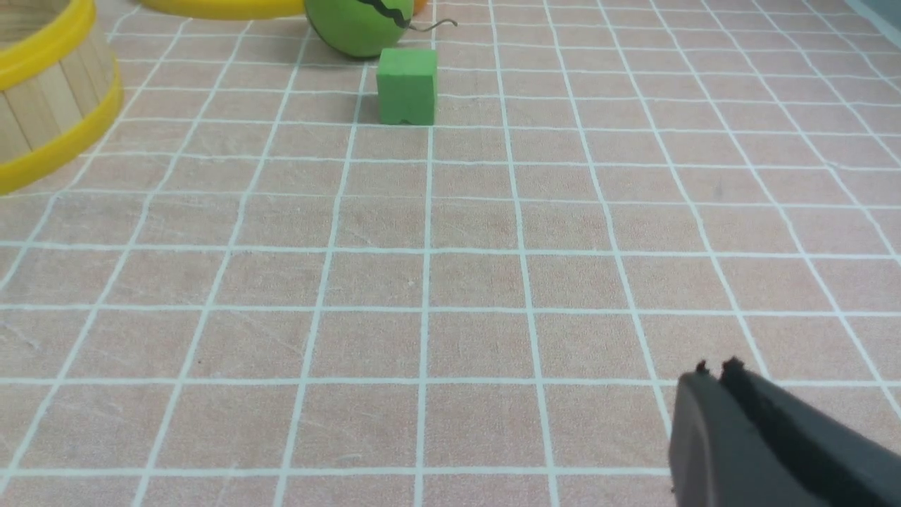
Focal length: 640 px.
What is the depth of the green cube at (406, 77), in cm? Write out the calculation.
Physical span ~ 4.6 cm
Opposite edges: (406, 121), (407, 49)
Apparent span = sqrt((407 - 406)**2 + (121 - 49)**2) = 72 px
Depth = focal length * physical span / apparent span = 640 * 4.6 / 72 = 40.9 cm
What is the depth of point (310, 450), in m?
0.238
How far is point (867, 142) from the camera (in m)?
0.407
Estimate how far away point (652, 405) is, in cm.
25.8
